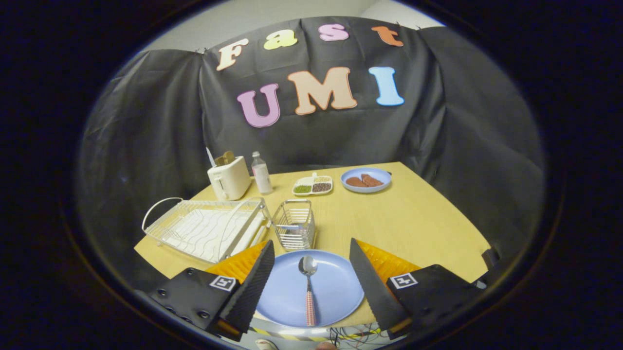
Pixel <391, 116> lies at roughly 75.9 cm from the camera.
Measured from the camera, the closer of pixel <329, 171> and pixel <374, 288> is pixel <374, 288>.
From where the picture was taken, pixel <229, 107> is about 88.6 cm away.
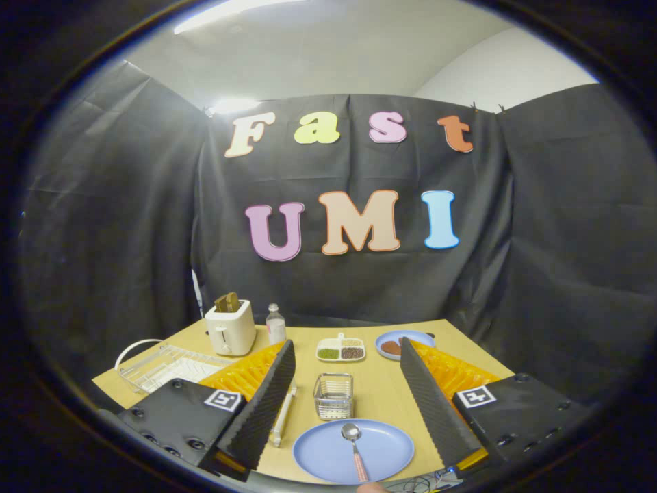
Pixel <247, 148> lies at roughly 111.4 cm from the camera.
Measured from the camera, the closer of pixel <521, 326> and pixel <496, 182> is pixel <521, 326>.
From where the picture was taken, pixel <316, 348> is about 68.6 cm away.
